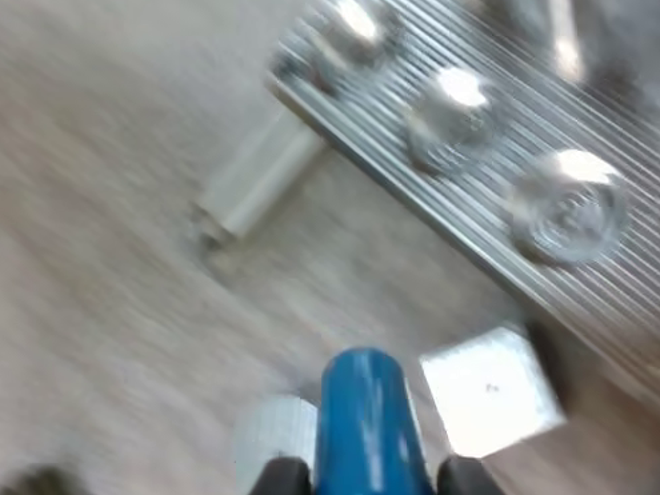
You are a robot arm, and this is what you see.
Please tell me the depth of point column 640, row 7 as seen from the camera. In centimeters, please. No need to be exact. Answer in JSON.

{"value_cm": 28}

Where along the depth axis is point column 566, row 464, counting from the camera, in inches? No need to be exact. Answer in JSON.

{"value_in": 12}

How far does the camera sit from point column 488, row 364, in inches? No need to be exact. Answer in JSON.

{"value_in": 12}

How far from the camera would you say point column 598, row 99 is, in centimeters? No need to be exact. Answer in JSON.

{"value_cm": 28}

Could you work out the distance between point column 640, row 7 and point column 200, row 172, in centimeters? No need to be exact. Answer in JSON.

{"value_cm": 21}

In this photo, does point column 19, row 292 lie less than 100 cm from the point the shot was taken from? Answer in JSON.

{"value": true}

